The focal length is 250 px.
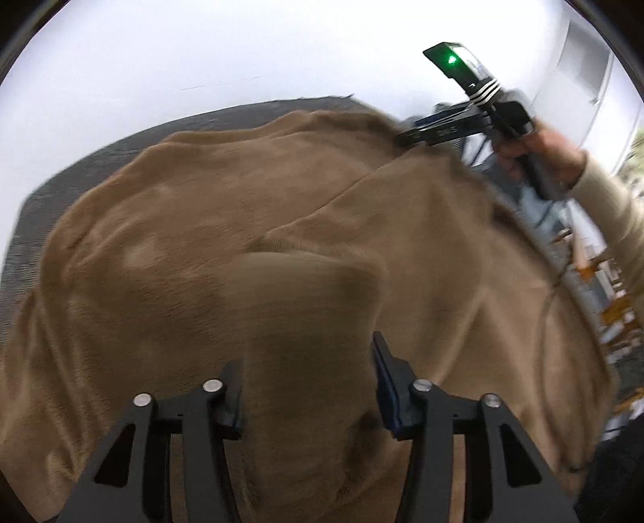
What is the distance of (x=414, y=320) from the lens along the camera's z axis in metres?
0.140

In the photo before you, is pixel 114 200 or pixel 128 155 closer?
pixel 114 200

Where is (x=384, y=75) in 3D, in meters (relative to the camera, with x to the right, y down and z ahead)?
(0.184, -0.537, 0.488)

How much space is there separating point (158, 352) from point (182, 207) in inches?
4.63

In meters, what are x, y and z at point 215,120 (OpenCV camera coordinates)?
(-0.163, -0.244, 0.314)

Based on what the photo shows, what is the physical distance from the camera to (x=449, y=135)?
22.2 cm

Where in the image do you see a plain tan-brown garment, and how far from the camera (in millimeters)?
(168,249), 145 millimeters

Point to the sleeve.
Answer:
[616, 209]

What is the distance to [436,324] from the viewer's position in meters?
0.140

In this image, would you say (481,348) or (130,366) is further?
(481,348)

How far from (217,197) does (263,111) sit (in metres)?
0.286

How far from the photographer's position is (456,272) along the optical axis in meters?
0.164

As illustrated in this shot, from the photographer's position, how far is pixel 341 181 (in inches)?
8.44

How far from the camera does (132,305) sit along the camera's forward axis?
0.380ft

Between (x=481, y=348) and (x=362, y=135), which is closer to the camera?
(x=481, y=348)

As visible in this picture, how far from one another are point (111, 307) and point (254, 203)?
12.9 centimetres

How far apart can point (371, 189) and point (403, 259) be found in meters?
0.076

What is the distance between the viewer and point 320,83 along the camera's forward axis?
0.433 meters

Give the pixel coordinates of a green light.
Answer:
[451,60]

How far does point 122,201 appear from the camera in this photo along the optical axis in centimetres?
16.2
